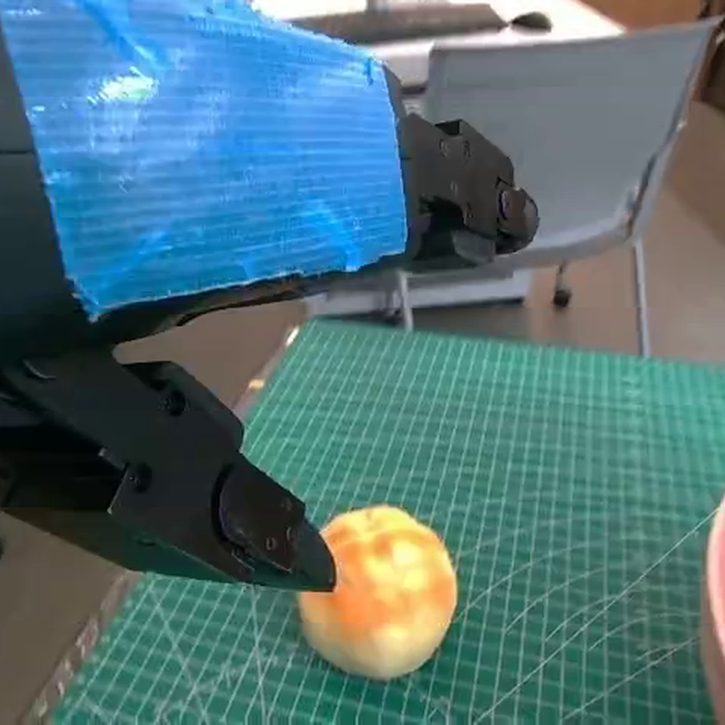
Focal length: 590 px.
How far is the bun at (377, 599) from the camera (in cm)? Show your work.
Physical size ~ 7.5 cm
Endpoints: (352, 672), (408, 514)
Size in the image = sqrt((408 - 352)**2 + (672 - 514)**2) = 168 px
Depth = focal length * physical size / size in the image = 590 * 7.5 / 168 = 26.3 cm
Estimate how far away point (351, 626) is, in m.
0.255
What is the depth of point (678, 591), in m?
0.302
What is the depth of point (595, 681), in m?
0.270
